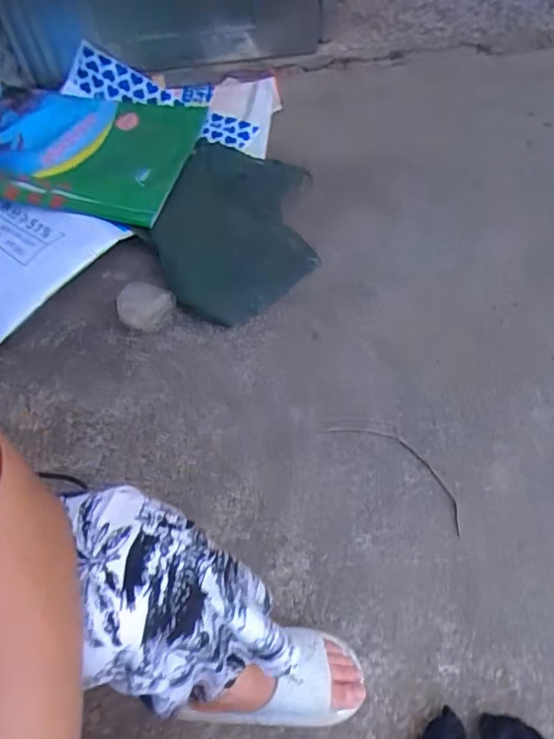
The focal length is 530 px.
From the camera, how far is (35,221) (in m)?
1.067

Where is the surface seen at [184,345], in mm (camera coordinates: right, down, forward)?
(-166, -42, 964)

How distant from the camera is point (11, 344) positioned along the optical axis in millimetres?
953

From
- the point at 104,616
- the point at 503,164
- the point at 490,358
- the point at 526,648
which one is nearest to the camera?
the point at 104,616

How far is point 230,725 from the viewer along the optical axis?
63.2 cm

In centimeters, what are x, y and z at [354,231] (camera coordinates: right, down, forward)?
(15.3, -27.2, 106.3)

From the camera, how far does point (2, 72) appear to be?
4.514 feet

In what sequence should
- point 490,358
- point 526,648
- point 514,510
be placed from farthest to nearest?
point 490,358, point 514,510, point 526,648

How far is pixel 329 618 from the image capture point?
0.699 meters

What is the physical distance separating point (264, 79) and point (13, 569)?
1.239 meters

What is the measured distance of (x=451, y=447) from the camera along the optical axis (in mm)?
816

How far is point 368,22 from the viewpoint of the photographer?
1313 millimetres

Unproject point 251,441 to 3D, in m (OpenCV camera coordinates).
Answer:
(-0.039, 0.114, 0.841)

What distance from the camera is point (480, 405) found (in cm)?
85.0

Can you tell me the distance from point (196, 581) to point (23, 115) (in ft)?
4.226

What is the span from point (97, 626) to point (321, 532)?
0.497 m

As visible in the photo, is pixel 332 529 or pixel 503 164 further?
pixel 503 164

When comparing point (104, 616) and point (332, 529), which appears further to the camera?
point (332, 529)

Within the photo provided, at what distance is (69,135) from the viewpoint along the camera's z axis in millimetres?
1222

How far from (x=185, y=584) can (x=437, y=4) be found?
1374mm

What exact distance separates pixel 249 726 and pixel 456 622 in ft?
0.950

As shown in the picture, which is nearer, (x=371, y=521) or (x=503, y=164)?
(x=371, y=521)
